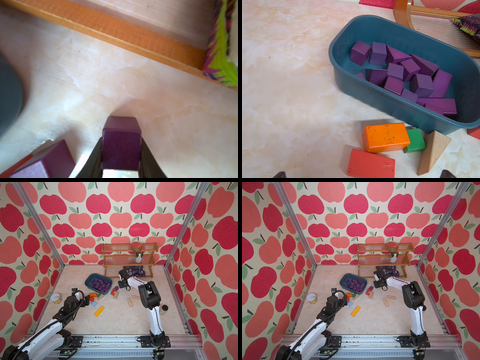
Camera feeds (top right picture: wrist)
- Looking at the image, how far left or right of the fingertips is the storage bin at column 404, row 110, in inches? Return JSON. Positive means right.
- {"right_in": 2.5}
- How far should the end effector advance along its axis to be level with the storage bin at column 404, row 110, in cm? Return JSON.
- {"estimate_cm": 12.1}
